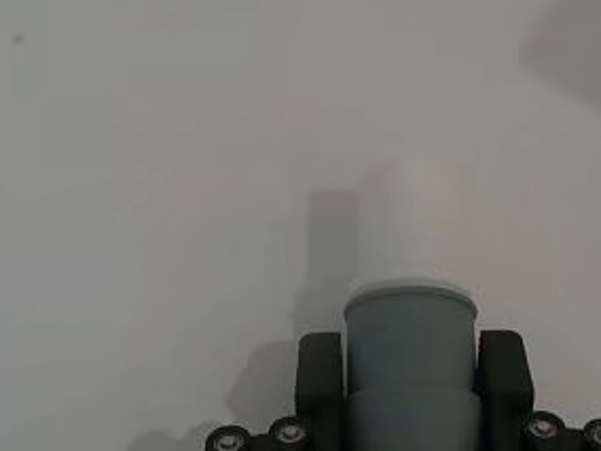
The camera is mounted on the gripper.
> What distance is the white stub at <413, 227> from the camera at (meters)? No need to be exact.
0.17 m
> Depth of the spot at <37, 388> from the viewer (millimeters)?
151 mm
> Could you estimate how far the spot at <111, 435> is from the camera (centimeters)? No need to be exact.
15 cm
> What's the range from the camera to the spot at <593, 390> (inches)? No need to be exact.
6 in
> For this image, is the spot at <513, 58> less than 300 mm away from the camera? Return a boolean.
true
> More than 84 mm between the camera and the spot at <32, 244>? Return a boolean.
true
